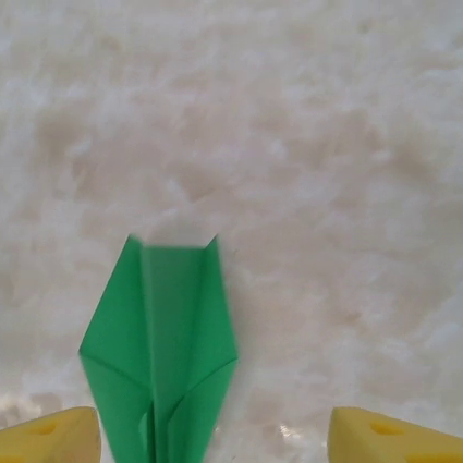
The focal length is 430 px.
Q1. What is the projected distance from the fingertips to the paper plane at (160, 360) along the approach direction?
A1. About 16.1cm along the axis.

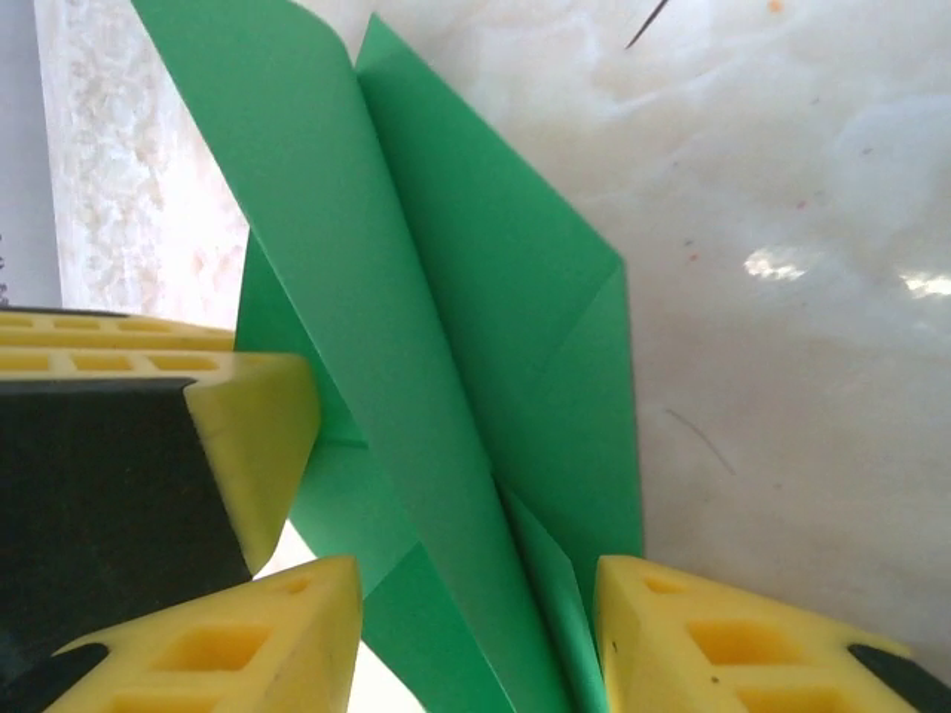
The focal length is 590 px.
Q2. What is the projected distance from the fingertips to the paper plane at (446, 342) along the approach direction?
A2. About 4.4cm along the axis.

